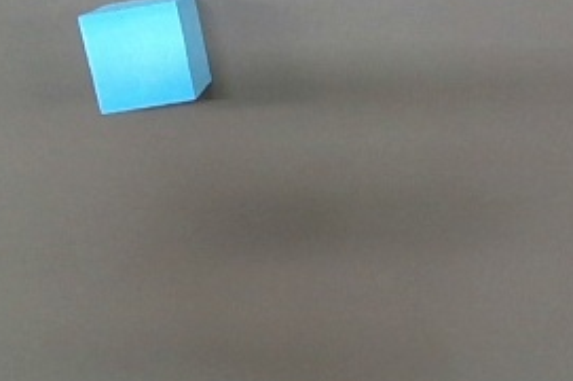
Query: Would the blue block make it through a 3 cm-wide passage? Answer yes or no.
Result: no
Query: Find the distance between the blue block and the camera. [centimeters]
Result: About 48.8 cm from the camera.
